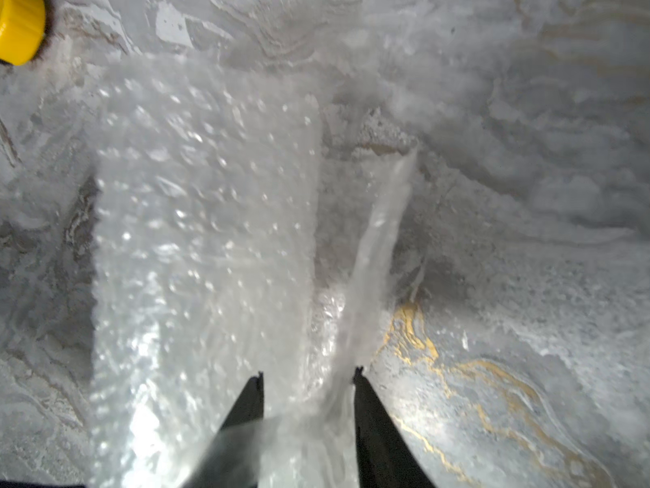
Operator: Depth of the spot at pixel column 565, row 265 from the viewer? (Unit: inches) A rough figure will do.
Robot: roughly 5 inches
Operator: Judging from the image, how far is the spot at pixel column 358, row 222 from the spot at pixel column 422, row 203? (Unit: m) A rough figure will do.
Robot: roughly 0.03 metres
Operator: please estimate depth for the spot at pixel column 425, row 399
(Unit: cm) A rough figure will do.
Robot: roughly 14 centimetres
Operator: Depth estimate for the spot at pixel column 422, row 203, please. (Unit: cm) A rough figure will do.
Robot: roughly 13 centimetres
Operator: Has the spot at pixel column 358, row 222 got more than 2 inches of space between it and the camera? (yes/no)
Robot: yes
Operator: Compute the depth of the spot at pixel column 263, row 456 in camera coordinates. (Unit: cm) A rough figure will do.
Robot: roughly 16 centimetres
